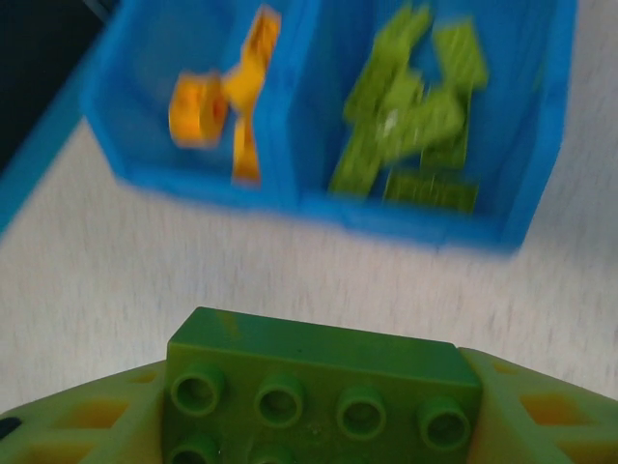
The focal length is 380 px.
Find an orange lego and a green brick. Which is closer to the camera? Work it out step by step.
Orange lego: at (198, 106), depth ≈ 32.6 cm
Green brick: at (263, 391), depth ≈ 6.8 cm
Depths: 6.8 < 32.6
Closer: green brick
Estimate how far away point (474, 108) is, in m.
0.302
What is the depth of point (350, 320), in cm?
28.6
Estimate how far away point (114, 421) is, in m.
0.067
